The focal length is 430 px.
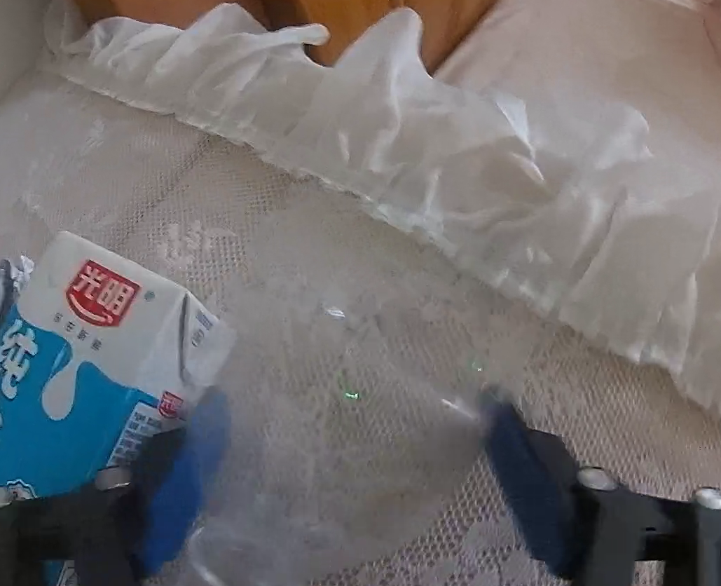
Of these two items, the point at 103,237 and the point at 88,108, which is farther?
the point at 88,108

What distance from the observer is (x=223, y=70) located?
0.627 ft

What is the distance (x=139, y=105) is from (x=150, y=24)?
116 millimetres

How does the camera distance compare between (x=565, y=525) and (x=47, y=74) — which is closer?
(x=565, y=525)

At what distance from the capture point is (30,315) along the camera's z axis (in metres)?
0.10

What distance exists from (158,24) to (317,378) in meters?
0.29

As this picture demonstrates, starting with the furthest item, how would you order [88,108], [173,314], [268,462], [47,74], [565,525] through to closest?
1. [47,74]
2. [88,108]
3. [268,462]
4. [173,314]
5. [565,525]

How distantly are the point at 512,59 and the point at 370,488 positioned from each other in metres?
0.76

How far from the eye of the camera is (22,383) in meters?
0.09

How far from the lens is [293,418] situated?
0.13m

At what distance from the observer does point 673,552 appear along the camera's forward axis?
0.186 ft

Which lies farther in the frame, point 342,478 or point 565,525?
point 342,478

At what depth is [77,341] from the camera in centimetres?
9.8

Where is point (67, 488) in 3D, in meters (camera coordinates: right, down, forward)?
(-0.073, 0.050, 0.082)

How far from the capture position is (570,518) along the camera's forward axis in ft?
0.22

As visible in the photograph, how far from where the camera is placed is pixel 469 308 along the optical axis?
0.14 metres

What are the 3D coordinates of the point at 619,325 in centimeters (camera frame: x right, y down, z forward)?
(8.6, 1.1, 12.6)

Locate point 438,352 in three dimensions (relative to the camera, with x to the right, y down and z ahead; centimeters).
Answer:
(2.4, 1.9, 13.2)

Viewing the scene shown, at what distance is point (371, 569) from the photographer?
105 millimetres

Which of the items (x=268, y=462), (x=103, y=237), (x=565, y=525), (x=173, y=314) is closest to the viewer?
(x=565, y=525)

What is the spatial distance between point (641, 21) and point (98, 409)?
1213 millimetres

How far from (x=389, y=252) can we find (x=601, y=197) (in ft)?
0.27

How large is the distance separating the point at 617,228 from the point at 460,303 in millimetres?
66
